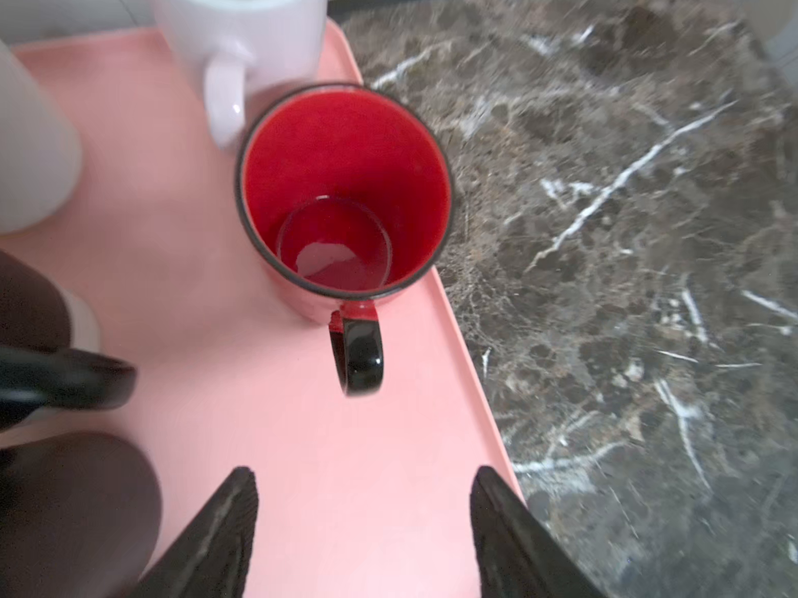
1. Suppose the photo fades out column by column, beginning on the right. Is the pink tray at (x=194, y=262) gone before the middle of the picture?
no
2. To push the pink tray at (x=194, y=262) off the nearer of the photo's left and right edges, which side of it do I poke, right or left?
right
